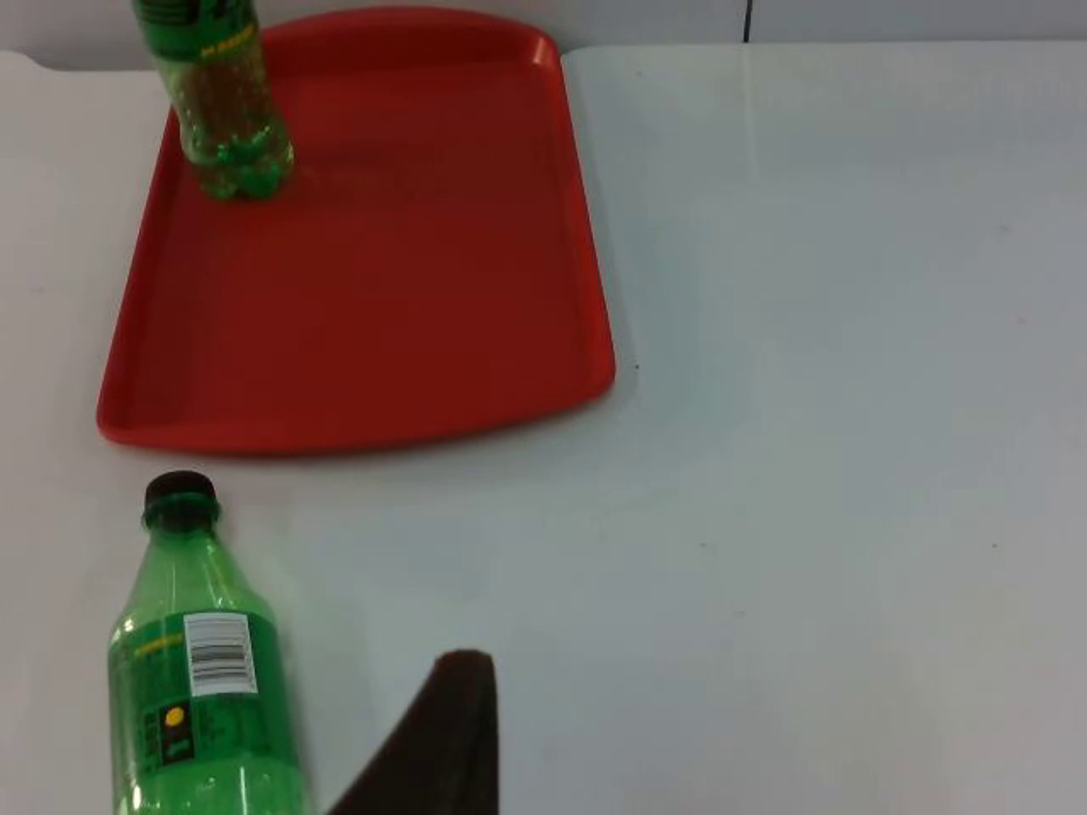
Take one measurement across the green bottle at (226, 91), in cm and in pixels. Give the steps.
True size ≈ 5.4 cm
Edge pixels: (174, 106), (267, 80)
Size in pixels = √((267 − 174)² + (106 − 80)²) = 97 px
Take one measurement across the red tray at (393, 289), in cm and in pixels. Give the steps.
True size ≈ 26.0 cm
Edge pixels: (130, 268), (583, 195)
Size in pixels = √((583 − 130)² + (268 − 195)²) = 459 px
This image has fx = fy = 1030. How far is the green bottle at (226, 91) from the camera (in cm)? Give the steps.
Distance = focal length × true size ÷ size in pixels = 1030 × 5.4 ÷ 97 = 57.3 cm
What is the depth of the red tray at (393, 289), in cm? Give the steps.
Distance = focal length × true size ÷ size in pixels = 1030 × 26.0 ÷ 459 = 58.3 cm
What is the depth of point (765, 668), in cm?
42.1
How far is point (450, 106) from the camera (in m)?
0.693
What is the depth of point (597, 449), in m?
0.499
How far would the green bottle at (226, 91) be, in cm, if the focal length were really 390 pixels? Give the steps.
Distance = focal length × true size ÷ size in pixels = 390 × 5.4 ÷ 97 = 21.7 cm
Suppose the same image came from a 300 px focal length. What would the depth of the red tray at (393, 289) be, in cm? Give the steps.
Distance = focal length × true size ÷ size in pixels = 300 × 26.0 ÷ 459 = 17.0 cm
